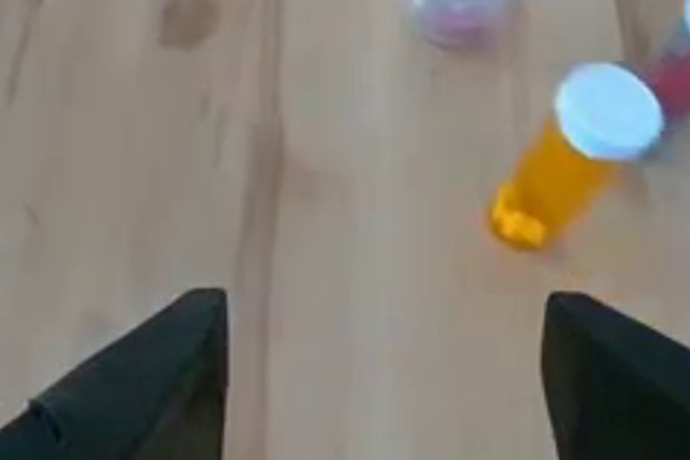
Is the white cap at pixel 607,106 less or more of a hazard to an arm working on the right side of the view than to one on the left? more
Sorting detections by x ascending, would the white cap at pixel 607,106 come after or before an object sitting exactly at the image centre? after
